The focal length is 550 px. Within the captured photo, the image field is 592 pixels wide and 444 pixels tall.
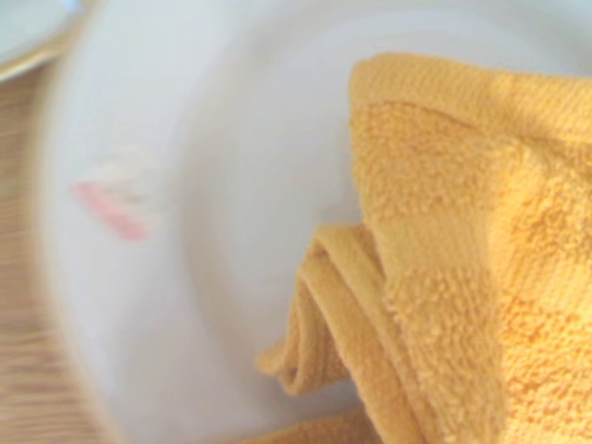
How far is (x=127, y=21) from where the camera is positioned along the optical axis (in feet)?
0.653

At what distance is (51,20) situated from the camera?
0.206m
